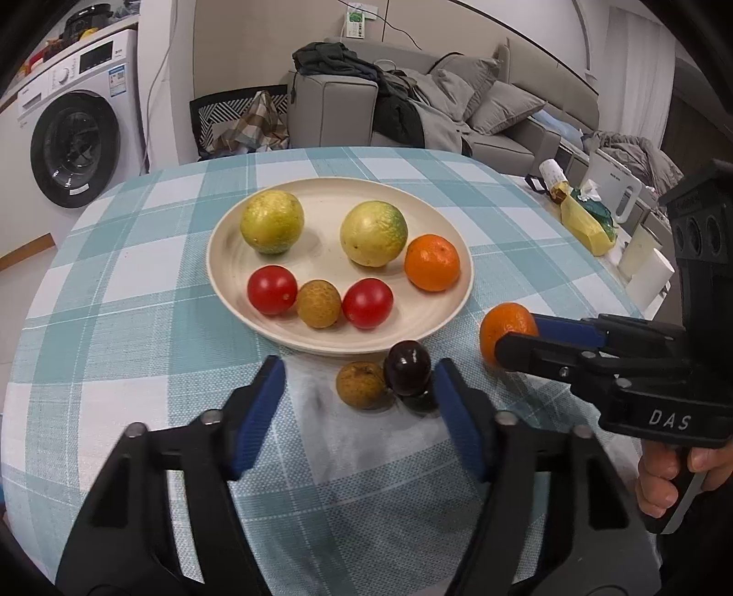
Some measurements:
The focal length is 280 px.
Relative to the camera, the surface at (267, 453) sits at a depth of 119mm.
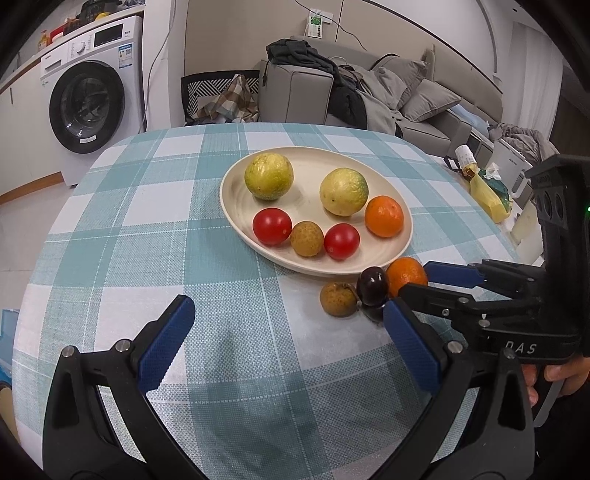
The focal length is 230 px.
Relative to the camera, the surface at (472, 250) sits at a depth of 233mm.
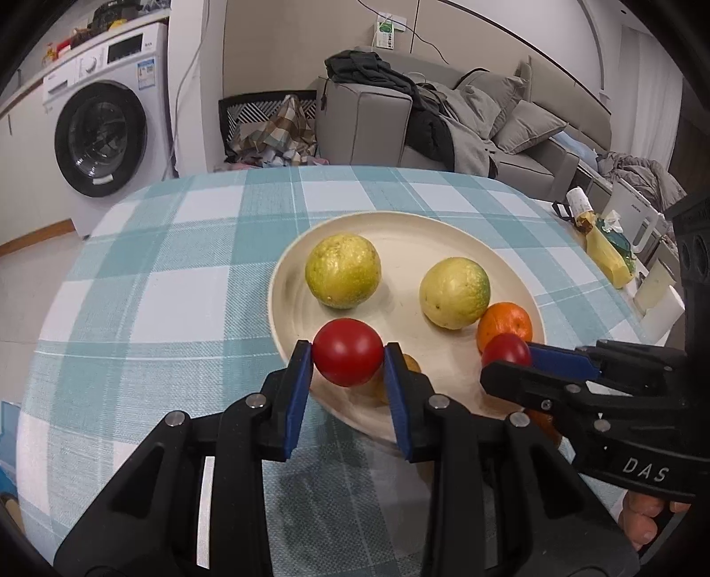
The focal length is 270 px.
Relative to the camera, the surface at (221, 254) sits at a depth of 220mm.
